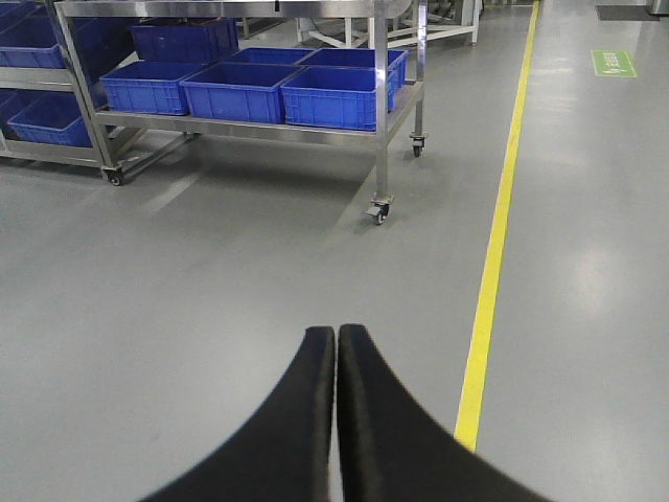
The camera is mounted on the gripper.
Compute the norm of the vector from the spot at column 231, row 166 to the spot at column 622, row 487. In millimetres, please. Around 2206 millimetres.
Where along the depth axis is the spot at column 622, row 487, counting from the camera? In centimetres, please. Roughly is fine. Around 116 centimetres.
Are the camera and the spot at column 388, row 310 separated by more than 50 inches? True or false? True.
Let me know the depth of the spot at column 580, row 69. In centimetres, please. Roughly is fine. Around 387 centimetres.
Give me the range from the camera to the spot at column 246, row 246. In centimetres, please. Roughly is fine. Around 210 centimetres.
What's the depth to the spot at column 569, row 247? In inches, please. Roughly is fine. Around 77 inches.
